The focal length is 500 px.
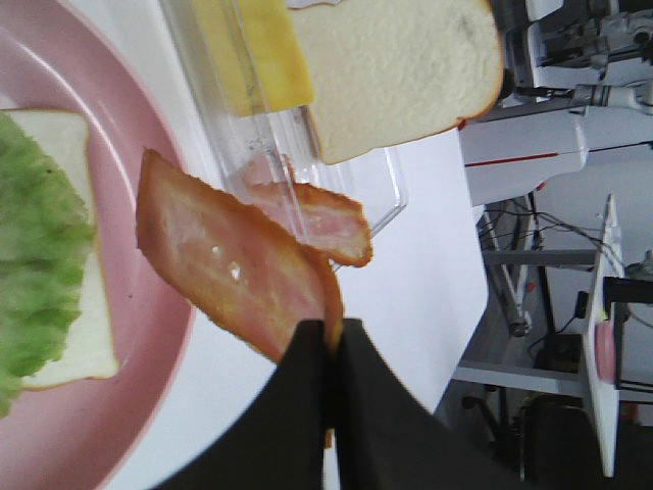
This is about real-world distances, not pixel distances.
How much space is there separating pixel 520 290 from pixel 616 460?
1.484 m

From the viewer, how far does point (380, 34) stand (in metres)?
0.325

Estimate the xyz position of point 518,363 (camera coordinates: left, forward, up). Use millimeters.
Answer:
(-1270, 3320, -924)

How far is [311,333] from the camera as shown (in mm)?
108

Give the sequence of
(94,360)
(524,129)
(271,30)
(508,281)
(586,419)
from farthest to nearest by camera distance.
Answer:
(508,281) → (586,419) → (524,129) → (271,30) → (94,360)

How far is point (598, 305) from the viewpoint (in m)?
1.607

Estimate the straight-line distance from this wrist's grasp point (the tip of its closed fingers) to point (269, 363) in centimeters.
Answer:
21.2

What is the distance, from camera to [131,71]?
0.689 ft

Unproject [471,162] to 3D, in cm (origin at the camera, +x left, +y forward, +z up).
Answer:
(-53.2, 182.4, 21.6)

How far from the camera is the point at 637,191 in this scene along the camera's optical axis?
2967mm

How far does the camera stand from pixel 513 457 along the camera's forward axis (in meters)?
2.171

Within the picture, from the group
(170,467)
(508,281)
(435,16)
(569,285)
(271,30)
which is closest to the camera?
(271,30)

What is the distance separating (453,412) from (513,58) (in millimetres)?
2181

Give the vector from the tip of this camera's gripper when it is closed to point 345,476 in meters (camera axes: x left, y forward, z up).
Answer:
(-0.004, -0.027, -0.015)

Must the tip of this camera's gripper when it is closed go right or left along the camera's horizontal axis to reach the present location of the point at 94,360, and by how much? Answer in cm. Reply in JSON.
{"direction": "left", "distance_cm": 9.1}

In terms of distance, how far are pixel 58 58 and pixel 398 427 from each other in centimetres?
19.7

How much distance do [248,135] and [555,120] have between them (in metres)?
1.571

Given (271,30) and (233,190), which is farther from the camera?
(233,190)

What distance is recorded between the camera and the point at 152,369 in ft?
0.728

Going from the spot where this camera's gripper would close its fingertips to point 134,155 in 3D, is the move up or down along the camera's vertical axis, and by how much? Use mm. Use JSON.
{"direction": "up", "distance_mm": 62}

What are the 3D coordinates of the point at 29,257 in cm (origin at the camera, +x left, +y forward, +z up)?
(10.2, 17.5, -1.2)

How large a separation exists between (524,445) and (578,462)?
211 mm

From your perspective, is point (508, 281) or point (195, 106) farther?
point (508, 281)

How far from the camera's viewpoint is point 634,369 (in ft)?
9.376

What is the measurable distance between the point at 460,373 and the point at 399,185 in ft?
6.011

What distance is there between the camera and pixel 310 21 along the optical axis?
332 mm

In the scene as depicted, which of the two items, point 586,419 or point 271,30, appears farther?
point 586,419
